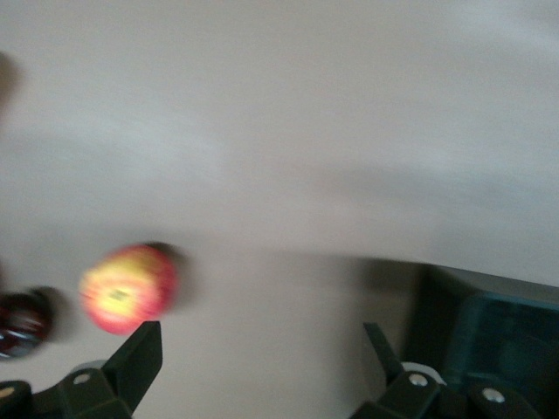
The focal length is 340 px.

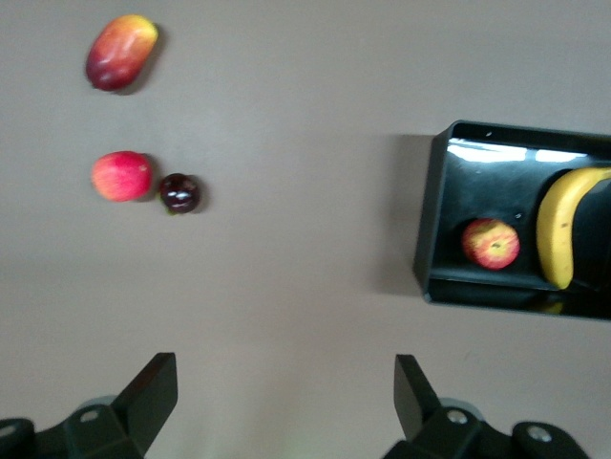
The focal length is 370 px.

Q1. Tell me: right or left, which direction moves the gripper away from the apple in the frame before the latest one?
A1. Right.

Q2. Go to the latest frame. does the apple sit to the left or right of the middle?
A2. Right.

